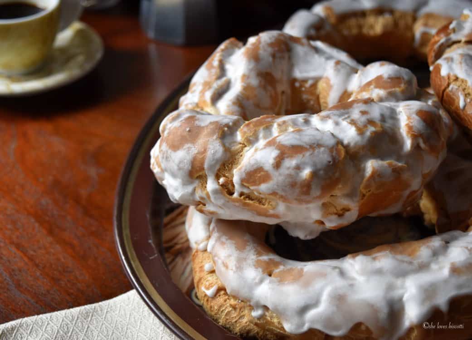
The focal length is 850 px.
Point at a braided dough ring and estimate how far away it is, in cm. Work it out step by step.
Position in the image: (299, 144)
Edges: (163, 137), (446, 137)
Size in the image = 446 − 163 = 283 px
Real size ≈ 12.0 cm
Distance = focal length × real size ÷ size in the image = 850 × 12.0 ÷ 283 = 36.0 cm
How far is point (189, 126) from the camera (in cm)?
36.9
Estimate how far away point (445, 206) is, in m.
0.393
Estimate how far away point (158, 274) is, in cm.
39.4
